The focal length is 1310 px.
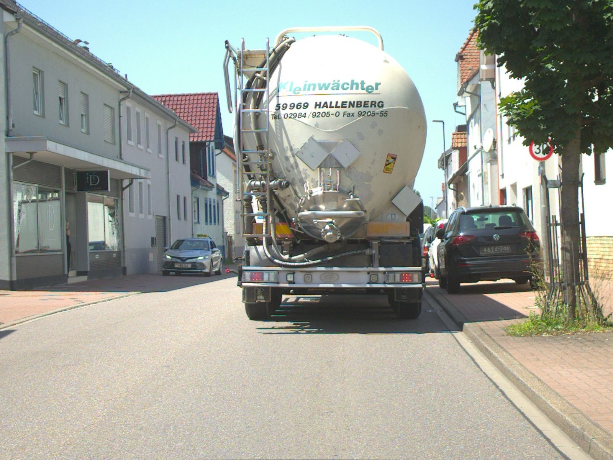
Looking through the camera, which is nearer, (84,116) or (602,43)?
(602,43)

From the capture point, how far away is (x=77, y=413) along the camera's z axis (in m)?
9.88

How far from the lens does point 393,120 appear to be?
635 inches

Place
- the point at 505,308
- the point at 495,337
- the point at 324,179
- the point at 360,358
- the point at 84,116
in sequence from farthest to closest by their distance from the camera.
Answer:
the point at 84,116 > the point at 505,308 > the point at 324,179 > the point at 495,337 > the point at 360,358

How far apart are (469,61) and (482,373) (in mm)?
50598

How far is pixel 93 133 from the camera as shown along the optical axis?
40489 millimetres

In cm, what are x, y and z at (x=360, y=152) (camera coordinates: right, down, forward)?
(65, -94, 1598)

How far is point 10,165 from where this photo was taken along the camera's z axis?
3183cm

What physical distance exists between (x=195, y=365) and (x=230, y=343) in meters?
2.18

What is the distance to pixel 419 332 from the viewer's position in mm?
16308

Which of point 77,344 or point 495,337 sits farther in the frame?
point 77,344

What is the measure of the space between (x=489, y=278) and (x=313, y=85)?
930 centimetres

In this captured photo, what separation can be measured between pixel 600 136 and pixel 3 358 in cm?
726

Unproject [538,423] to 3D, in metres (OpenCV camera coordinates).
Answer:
(1.66, 1.36, 9.37)

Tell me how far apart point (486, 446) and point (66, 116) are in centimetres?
3007

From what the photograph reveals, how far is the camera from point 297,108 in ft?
52.9

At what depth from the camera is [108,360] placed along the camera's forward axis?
13809 mm

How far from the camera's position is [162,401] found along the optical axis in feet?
34.1

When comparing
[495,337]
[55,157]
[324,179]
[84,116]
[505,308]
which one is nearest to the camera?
[495,337]

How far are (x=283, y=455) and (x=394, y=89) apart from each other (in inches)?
339

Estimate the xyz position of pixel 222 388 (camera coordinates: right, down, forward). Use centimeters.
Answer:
(-71, 134, 1118)

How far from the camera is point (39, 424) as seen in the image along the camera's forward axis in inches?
375

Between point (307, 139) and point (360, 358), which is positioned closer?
point (360, 358)
